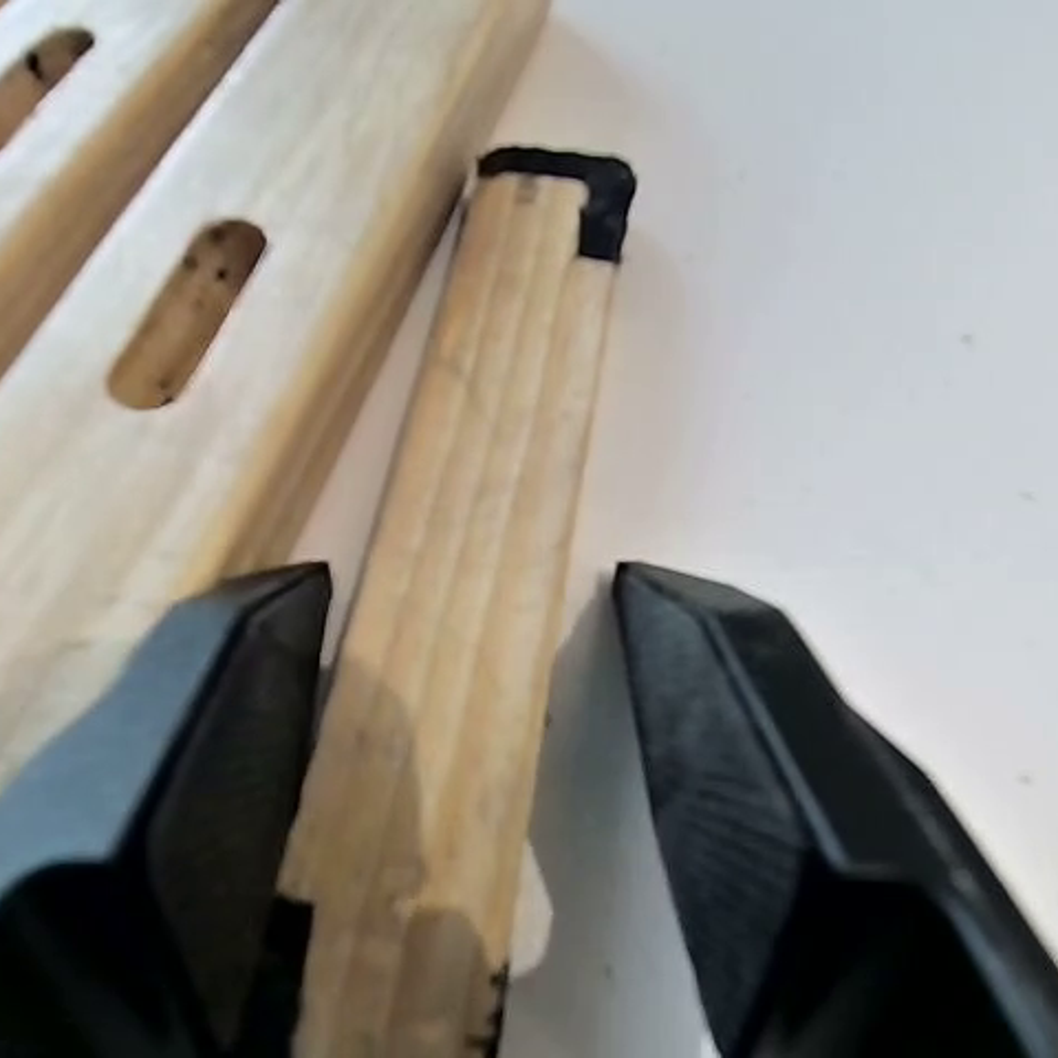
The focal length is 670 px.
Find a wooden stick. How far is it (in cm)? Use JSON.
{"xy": [415, 810], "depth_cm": 7.9}
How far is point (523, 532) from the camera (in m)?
0.094
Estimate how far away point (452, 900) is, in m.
0.075
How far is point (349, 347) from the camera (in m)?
0.102
